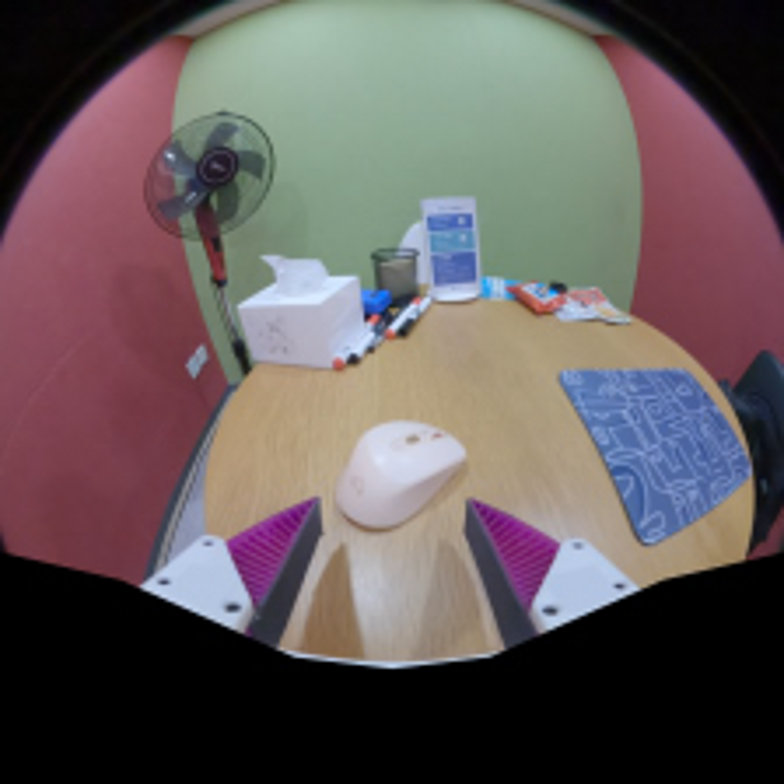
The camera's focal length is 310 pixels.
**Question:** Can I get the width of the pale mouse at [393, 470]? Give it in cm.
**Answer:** I'd say 9.6 cm.

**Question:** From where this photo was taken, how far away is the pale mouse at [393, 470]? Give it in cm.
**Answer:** 21.3 cm or so.

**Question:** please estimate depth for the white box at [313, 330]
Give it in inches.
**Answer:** 14.5 in or so.

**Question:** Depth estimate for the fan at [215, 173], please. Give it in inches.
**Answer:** Around 22.4 in.

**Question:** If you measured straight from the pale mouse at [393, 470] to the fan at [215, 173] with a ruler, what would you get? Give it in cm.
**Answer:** Just about 90.0 cm.

